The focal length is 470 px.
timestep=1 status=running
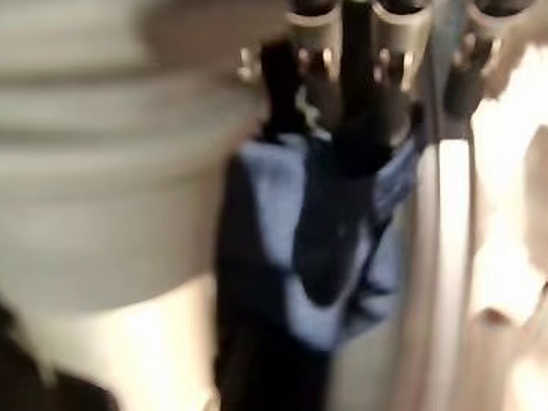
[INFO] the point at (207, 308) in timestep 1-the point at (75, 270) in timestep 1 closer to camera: the point at (75, 270) in timestep 1
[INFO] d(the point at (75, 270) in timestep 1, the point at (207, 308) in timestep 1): 0.030 meters
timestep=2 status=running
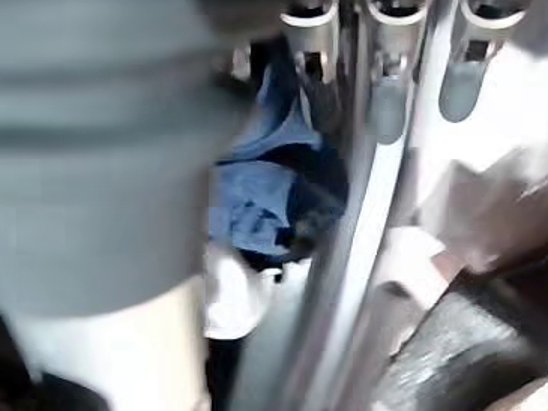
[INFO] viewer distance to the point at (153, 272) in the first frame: 0.071 meters
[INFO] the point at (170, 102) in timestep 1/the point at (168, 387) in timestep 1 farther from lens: the point at (168, 387) in timestep 1
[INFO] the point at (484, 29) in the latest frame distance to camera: 0.117 meters
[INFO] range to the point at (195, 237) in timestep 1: 0.077 meters
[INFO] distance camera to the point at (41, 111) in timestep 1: 0.057 meters
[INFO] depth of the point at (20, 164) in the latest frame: 0.071 meters
